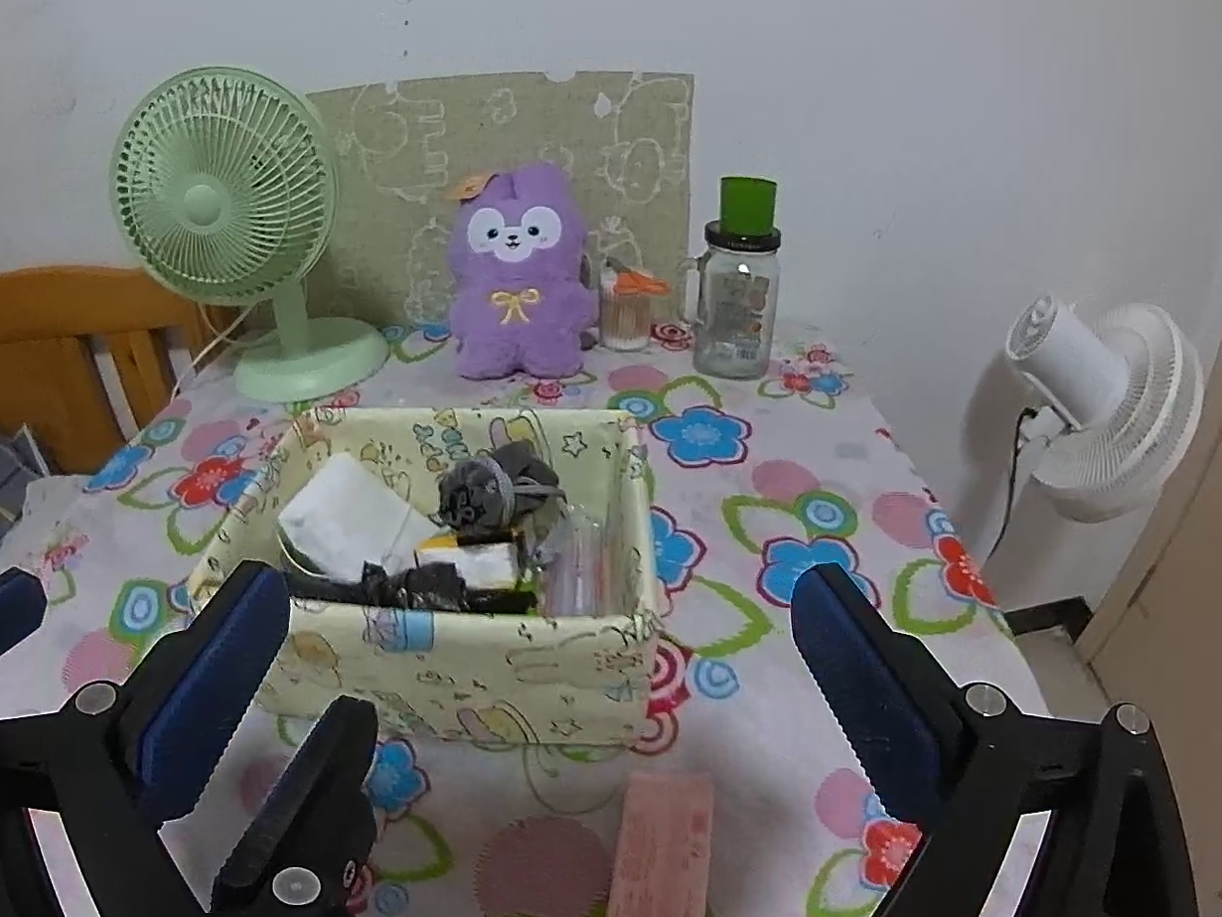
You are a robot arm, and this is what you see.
Grasp planning: width of the purple plush toy in cm?
Answer: 12.3 cm.
Which one's nearer, the purple plush toy or the pale yellow fabric box?
Answer: The pale yellow fabric box.
